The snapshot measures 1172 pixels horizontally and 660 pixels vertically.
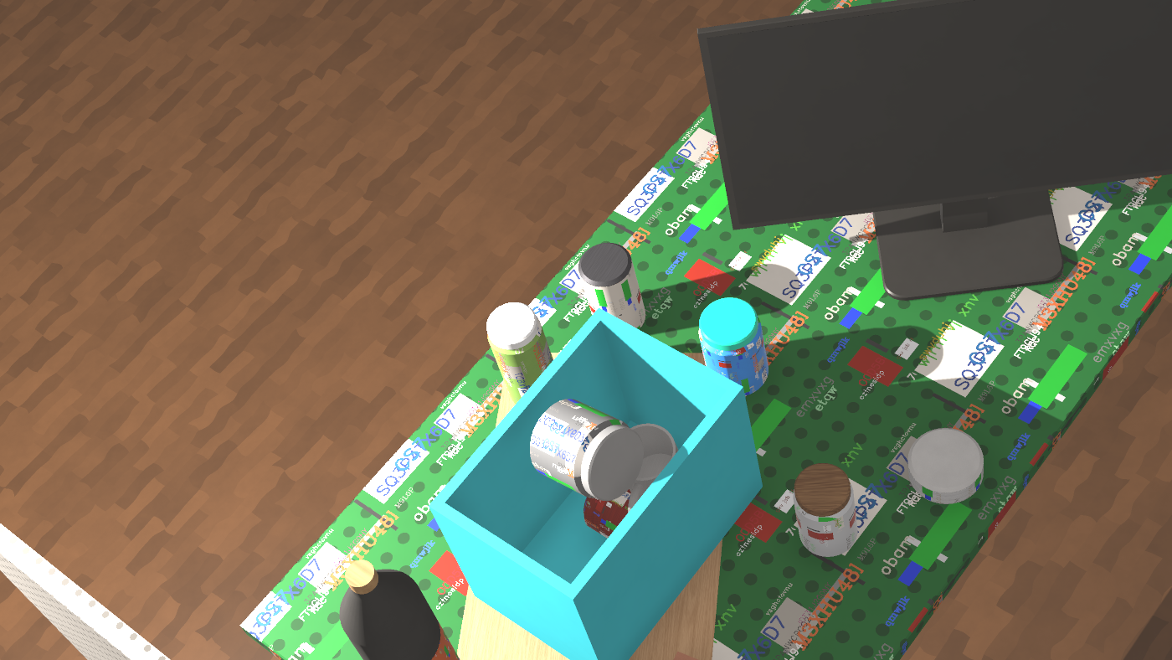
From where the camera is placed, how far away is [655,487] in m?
1.892

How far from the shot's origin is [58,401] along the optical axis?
3572 mm

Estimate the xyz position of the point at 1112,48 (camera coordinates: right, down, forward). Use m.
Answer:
(0.579, -0.309, 1.986)

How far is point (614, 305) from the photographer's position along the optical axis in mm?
2211

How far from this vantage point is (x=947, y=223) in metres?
2.251

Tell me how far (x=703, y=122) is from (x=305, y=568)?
0.805 metres

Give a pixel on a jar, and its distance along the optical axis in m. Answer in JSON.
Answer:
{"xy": [586, 450], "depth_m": 1.893}

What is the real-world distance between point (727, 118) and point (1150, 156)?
1.683 ft

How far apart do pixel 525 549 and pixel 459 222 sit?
1605 mm

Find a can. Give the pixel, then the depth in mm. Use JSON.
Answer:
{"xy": [945, 466], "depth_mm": 2055}

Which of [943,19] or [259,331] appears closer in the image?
[943,19]

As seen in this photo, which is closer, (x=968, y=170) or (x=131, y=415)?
(x=968, y=170)

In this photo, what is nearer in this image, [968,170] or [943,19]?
[943,19]

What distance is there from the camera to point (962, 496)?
2.052 m

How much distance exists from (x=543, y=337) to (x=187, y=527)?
4.686ft

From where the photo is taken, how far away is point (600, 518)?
2.052 metres

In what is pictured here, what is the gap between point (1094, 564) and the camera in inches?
117.90

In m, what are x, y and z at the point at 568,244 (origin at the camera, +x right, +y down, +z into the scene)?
(-0.034, -0.168, 3.566)

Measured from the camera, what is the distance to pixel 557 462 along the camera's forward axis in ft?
6.285
